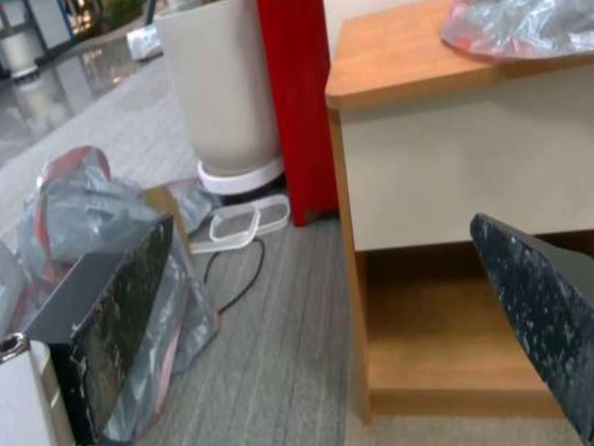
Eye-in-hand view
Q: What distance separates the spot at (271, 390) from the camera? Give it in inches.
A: The spot at (271, 390) sits about 27.6 inches away.
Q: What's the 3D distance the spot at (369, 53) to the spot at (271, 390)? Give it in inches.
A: My estimate is 19.4 inches.
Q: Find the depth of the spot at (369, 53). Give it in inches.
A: 18.2 inches from the camera.
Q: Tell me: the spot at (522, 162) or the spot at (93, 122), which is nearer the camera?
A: Should be the spot at (522, 162).
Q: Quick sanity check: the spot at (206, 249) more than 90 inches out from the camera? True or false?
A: false
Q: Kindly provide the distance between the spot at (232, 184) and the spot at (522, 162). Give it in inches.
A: Close to 34.2 inches.
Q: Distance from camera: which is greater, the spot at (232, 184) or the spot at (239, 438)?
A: Farther: the spot at (232, 184)
